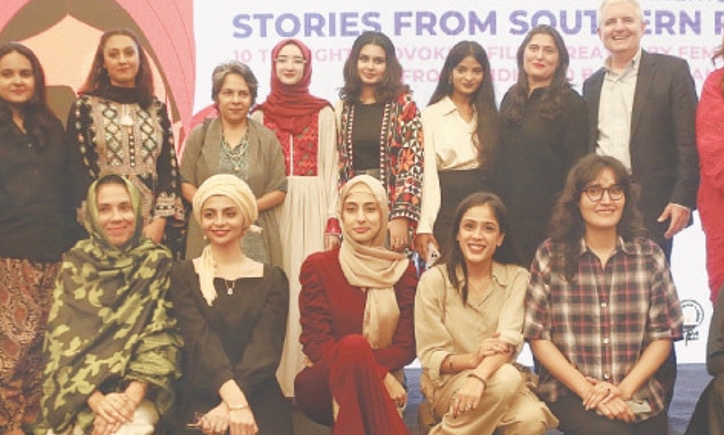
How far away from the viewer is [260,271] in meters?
2.96

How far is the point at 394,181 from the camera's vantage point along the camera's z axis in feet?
12.0

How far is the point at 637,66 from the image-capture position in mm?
3630

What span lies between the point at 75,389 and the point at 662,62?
235 cm

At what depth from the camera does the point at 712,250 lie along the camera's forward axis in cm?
352

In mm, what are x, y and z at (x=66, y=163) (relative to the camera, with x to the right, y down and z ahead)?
(-1051, -192, 3472)

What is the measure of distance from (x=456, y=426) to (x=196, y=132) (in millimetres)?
1603

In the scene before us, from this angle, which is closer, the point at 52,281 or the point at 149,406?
the point at 149,406

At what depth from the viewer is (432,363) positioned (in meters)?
2.92

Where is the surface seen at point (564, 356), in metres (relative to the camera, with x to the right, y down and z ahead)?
(0.61, 0.42, 2.91)

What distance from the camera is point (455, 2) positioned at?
507cm

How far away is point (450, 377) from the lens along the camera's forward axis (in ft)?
9.59

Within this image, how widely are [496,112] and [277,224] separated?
0.96m

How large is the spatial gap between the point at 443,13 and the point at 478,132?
5.30 ft

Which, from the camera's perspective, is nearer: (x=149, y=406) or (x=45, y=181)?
(x=149, y=406)

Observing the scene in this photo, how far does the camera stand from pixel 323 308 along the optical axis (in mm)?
3013

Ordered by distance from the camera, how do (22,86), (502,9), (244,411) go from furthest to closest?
(502,9), (22,86), (244,411)

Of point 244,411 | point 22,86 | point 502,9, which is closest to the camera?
point 244,411

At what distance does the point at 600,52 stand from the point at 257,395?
312cm

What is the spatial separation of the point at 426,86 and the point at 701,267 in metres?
1.77

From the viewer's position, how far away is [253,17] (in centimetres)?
509

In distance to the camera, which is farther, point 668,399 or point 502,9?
point 502,9

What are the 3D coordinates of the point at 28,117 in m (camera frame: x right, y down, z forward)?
(-1.16, -0.35, 3.39)
